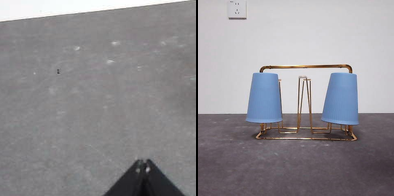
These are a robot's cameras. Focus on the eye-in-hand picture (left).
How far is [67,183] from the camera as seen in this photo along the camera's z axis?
297 mm

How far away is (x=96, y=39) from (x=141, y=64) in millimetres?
131

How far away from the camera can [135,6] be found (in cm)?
72.2

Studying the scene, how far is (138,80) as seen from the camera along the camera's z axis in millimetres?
438

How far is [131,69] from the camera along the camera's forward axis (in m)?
0.47

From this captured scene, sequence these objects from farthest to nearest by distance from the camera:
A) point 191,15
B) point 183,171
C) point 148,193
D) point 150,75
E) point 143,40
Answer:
point 191,15, point 143,40, point 150,75, point 183,171, point 148,193

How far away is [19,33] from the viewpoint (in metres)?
0.65

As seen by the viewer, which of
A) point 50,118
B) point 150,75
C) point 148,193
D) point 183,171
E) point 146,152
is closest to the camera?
point 148,193

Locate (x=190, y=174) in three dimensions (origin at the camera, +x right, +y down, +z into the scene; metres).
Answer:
(0.081, 0.068, 0.283)

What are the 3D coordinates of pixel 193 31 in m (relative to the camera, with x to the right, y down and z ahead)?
(0.166, -0.117, 0.563)

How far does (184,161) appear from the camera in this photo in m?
0.30

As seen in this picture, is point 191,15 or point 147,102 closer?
point 147,102

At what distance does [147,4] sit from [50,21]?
21.0cm

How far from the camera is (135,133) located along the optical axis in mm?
344

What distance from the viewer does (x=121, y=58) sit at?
19.78 inches

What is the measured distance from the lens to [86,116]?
383 millimetres

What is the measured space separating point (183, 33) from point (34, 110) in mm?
297

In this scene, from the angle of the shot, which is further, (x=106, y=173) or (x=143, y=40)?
(x=143, y=40)

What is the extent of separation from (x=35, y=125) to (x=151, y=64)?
0.623ft

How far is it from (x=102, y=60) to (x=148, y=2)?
0.925 feet

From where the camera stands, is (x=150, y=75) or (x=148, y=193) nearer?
(x=148, y=193)

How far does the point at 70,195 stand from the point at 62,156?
0.174 feet

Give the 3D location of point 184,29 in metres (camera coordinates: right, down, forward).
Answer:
(0.152, -0.121, 0.571)
